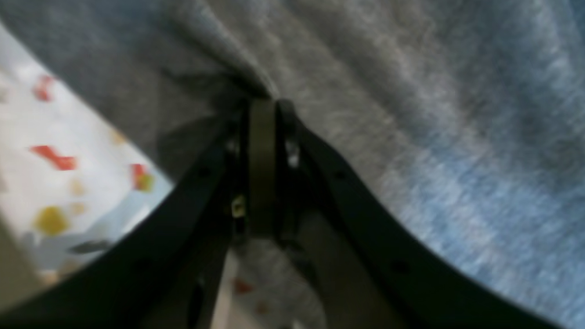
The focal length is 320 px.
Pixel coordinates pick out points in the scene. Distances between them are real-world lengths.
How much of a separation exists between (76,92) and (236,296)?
0.109 meters

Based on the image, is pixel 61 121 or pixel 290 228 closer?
pixel 290 228

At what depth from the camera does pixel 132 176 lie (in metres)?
0.130

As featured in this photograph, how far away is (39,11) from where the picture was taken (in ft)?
0.386

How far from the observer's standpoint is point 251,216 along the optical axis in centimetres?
9.4

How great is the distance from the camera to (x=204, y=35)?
114 mm

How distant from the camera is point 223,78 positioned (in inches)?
4.67

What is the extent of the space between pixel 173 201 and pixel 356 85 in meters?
0.075

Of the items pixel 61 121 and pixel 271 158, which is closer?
pixel 271 158

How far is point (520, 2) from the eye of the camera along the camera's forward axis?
100 millimetres

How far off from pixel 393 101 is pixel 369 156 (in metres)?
0.021

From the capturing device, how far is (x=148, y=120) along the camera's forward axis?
0.406ft

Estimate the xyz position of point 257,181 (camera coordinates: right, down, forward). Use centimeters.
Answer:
(-1.0, 0.5, 9.0)

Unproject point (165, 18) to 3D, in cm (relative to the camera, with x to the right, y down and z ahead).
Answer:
(-4.8, -5.5, 11.5)

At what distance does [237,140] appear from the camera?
9.3cm

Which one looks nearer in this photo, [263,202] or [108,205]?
[263,202]

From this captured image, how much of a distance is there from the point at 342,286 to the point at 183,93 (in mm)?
91

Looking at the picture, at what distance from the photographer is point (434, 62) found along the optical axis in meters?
0.108

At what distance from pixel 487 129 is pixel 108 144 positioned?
5.68 inches

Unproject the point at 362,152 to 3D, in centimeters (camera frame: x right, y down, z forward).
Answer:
(2.5, -0.4, 11.7)

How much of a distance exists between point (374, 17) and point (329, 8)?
0.016 metres
